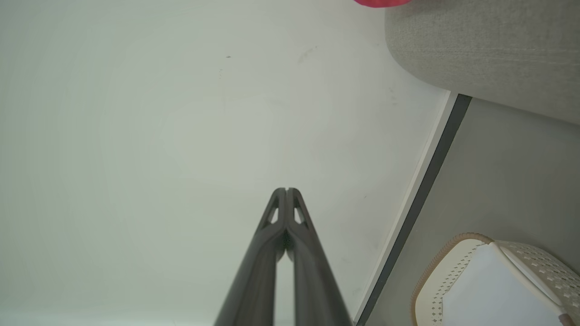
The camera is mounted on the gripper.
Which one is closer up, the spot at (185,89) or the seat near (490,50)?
seat near (490,50)

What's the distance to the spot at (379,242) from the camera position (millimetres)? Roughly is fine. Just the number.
775

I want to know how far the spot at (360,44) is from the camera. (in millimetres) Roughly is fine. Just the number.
473

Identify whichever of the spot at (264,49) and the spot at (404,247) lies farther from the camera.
spot at (404,247)

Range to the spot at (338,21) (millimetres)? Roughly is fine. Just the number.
449

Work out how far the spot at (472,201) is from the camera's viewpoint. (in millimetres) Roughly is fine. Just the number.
532

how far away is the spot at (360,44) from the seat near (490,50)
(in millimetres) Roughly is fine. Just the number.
347

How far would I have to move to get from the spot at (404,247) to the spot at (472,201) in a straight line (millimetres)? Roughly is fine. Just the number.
312

